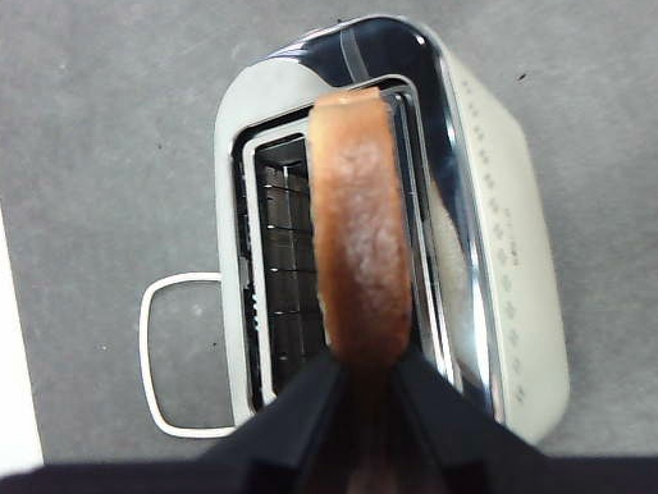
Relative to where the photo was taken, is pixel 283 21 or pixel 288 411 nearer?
pixel 288 411

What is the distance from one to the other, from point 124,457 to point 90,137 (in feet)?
1.218

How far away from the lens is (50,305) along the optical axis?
738mm

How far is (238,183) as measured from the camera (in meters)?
0.348

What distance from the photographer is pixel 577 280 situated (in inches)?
15.97

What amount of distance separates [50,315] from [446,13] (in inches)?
22.71

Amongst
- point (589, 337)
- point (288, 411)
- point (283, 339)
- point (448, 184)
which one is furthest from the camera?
point (589, 337)

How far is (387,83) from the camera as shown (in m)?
0.295

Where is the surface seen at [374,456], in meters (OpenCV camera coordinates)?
(0.009, 0.041, 0.116)

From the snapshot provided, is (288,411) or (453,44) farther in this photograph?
(453,44)

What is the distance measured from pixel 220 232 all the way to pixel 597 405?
10.94 inches

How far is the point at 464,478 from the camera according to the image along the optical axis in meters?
0.071

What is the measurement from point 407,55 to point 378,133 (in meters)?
0.193

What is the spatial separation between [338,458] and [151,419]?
1.863 feet

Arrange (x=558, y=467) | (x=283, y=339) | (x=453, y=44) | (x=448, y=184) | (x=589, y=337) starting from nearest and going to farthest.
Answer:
(x=558, y=467) < (x=448, y=184) < (x=283, y=339) < (x=589, y=337) < (x=453, y=44)

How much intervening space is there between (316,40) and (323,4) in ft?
0.821

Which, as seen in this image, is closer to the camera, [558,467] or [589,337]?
[558,467]

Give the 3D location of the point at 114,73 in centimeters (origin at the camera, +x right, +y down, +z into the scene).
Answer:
(-25.4, -20.7, 70.8)

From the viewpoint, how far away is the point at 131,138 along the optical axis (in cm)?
68.2

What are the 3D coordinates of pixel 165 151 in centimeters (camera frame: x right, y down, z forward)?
(-17.8, -10.5, 64.9)

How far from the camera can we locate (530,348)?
30.9 centimetres

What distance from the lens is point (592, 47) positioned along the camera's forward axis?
412 mm

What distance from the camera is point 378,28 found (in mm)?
301
